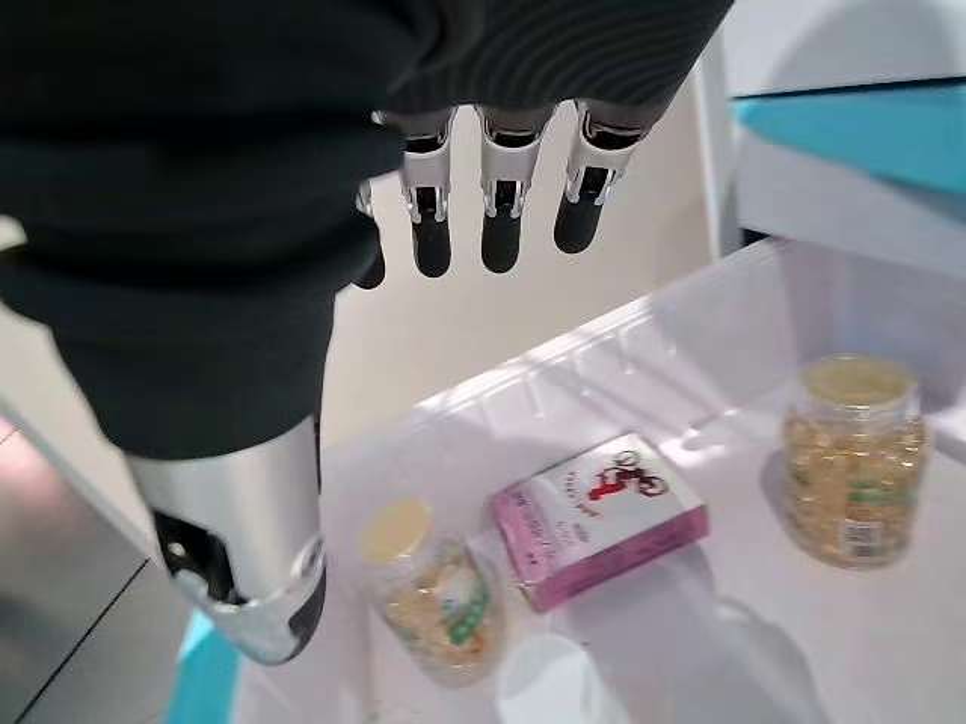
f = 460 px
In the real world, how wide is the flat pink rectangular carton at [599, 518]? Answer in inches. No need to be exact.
3 inches
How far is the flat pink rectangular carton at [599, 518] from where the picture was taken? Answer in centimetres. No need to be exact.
27 centimetres
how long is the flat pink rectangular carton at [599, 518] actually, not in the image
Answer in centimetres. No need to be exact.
11 centimetres
